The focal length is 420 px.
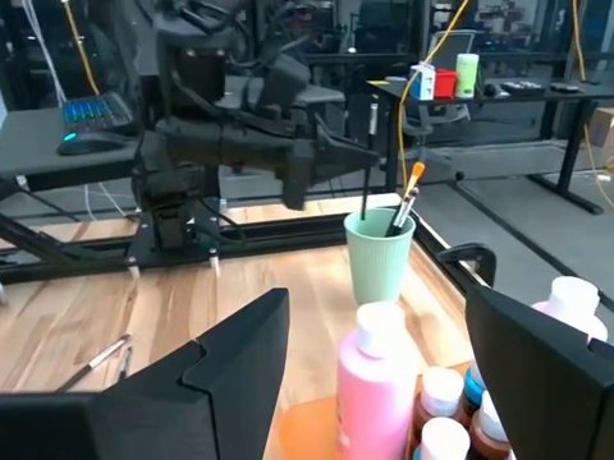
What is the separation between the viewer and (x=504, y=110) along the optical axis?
3.891m

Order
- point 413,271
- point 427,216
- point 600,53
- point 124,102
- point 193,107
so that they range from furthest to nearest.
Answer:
point 600,53 > point 427,216 > point 124,102 > point 413,271 > point 193,107

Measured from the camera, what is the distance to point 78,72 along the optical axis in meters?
3.155

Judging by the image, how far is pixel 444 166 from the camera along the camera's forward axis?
3520 millimetres

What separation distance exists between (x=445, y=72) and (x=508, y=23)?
1952 millimetres

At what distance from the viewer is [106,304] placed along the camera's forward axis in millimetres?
536

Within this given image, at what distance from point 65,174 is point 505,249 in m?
2.140

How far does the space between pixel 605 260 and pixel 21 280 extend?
2.531 metres

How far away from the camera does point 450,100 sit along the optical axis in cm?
212.7

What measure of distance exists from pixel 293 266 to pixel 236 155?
0.804ft

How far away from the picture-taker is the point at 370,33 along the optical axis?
11.330 ft

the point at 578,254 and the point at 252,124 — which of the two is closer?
the point at 252,124

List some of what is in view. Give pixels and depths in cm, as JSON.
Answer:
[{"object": "pink bottle", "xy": [375, 376], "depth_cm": 23.2}, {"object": "orange-handled brush", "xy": [411, 192], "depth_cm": 47.7}]

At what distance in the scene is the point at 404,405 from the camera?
247mm

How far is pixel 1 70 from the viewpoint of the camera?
3.151 metres

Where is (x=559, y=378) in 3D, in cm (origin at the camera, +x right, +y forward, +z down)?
(4.2, 6.4, 2.5)

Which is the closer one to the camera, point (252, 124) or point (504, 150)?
point (252, 124)

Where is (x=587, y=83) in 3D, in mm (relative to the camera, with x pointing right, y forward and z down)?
(1853, 2553, -969)
